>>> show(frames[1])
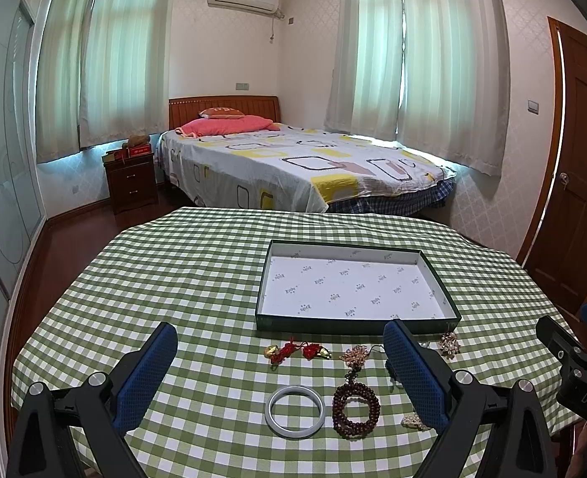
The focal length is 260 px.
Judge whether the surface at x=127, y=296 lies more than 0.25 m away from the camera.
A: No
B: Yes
B: Yes
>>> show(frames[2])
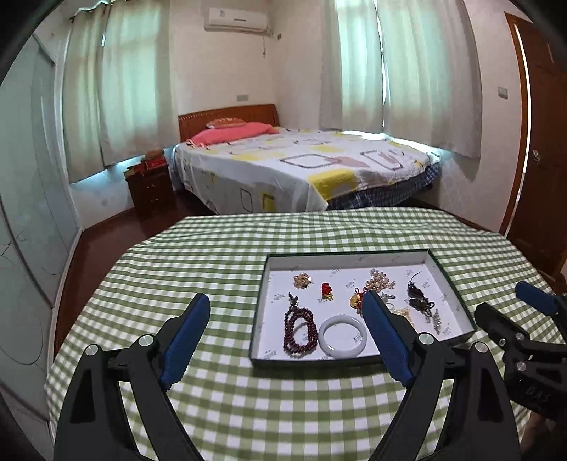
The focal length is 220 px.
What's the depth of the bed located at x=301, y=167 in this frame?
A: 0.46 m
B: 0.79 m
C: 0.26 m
B: 0.79 m
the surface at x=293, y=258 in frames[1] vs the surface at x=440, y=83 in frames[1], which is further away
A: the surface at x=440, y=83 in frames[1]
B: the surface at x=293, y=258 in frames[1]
A: the surface at x=440, y=83 in frames[1]
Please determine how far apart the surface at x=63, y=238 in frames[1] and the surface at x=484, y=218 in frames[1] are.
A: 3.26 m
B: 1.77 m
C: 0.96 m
A: 3.26 m
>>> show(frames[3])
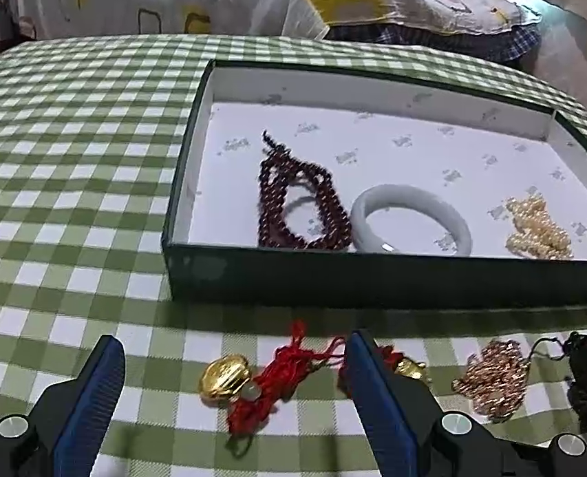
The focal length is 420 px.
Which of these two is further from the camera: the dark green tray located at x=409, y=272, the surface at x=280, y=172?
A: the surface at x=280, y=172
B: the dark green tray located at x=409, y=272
A: the surface at x=280, y=172
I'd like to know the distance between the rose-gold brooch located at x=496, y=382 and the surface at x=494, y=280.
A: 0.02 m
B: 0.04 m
B: 0.04 m
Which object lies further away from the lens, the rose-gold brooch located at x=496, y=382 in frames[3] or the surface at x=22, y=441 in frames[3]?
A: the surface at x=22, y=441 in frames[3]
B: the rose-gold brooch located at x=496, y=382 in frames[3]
B: the rose-gold brooch located at x=496, y=382 in frames[3]
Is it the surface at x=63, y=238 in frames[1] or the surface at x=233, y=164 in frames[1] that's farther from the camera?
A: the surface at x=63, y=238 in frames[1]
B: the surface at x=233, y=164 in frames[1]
A: the surface at x=63, y=238 in frames[1]
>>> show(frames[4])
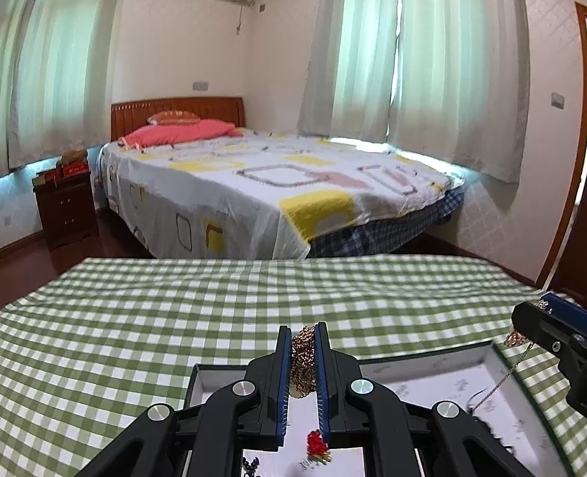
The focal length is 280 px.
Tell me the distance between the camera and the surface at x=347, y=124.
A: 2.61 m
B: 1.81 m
B: 1.81 m
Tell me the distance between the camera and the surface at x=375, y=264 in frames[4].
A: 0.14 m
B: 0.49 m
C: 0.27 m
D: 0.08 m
B: 0.49 m
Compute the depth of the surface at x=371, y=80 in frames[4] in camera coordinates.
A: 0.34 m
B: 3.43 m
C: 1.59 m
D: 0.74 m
C: 1.59 m
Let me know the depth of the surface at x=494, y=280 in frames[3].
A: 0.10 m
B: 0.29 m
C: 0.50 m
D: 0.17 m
D: 0.17 m
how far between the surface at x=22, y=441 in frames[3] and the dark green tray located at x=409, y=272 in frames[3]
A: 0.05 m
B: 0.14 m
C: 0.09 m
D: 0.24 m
B: 0.14 m
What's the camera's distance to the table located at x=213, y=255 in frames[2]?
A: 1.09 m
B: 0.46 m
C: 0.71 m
B: 0.46 m
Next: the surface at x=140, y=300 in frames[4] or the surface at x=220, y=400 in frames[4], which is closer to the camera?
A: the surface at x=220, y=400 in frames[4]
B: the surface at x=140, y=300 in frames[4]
A: the surface at x=220, y=400 in frames[4]
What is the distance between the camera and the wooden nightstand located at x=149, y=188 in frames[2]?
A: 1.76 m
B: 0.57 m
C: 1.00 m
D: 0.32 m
A: 1.76 m
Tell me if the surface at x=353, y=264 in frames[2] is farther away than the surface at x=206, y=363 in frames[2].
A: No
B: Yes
B: Yes
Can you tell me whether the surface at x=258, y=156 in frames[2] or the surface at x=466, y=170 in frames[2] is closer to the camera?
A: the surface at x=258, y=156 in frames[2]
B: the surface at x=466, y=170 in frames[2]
A: the surface at x=258, y=156 in frames[2]
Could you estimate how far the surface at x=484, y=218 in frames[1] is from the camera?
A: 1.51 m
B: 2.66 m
A: 1.51 m
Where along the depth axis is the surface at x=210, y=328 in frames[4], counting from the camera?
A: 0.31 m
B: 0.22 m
A: 0.31 m
